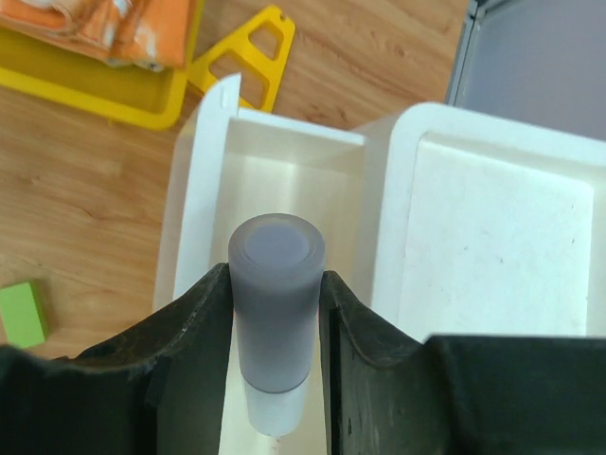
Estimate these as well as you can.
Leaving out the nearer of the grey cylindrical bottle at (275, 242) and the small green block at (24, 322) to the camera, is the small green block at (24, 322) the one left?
Yes
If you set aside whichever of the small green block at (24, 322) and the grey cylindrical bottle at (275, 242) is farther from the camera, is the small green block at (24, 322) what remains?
No
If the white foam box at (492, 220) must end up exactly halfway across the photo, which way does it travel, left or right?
Left
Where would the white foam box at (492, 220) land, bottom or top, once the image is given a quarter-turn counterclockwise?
Top
